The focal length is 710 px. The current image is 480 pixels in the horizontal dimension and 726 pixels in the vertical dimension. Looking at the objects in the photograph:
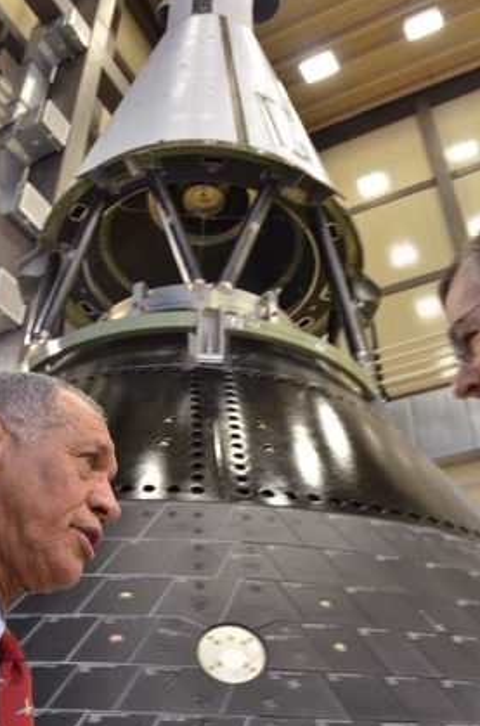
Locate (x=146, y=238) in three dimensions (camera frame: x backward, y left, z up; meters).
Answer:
(-4.87, 0.65, 0.86)

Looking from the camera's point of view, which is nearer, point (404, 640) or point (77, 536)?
point (77, 536)

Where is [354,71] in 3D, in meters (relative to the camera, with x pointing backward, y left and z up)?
(-11.21, -1.74, 4.49)

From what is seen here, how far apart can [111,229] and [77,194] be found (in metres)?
0.87

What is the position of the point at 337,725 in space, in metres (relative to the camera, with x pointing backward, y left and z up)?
(-1.43, -0.19, -0.73)

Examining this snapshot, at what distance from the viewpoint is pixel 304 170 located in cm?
379

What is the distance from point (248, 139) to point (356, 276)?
3.34ft

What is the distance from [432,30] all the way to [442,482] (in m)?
9.57

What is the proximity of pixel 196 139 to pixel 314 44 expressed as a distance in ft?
27.2

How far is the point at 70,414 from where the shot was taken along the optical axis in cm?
118

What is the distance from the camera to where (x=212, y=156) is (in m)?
3.81

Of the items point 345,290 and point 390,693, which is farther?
point 345,290

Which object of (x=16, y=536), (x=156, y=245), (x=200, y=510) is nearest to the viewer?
(x=16, y=536)

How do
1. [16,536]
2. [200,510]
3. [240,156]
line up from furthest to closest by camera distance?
[240,156] → [200,510] → [16,536]

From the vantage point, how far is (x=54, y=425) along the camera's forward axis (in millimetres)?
1149

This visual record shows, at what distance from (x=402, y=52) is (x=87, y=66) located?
18.1 ft

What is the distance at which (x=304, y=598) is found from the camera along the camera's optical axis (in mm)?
1774

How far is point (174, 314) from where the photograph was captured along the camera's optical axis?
299 centimetres

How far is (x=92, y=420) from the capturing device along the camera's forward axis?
1219mm

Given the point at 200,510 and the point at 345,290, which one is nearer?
the point at 200,510

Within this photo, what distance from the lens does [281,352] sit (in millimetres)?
3073

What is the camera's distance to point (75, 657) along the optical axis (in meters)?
1.59

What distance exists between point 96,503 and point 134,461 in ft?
3.67
